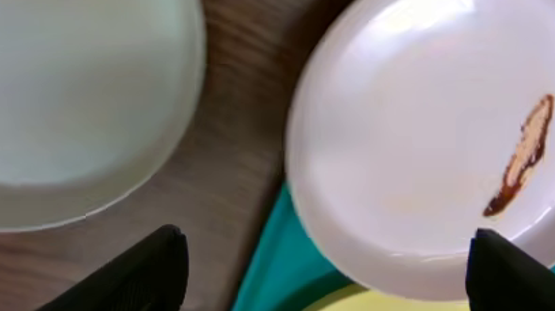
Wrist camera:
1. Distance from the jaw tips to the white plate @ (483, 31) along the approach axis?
15.1 centimetres
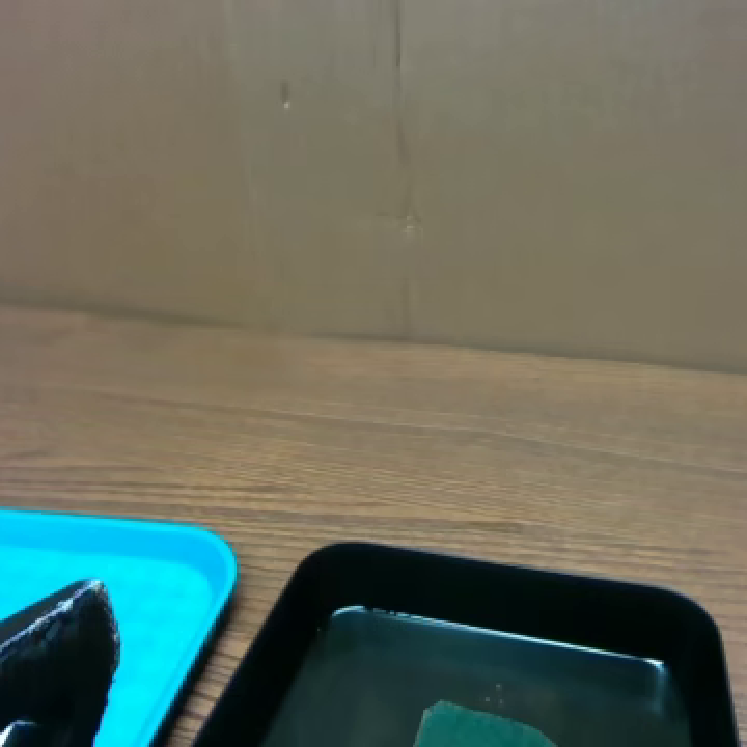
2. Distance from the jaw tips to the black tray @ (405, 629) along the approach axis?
17.7 centimetres
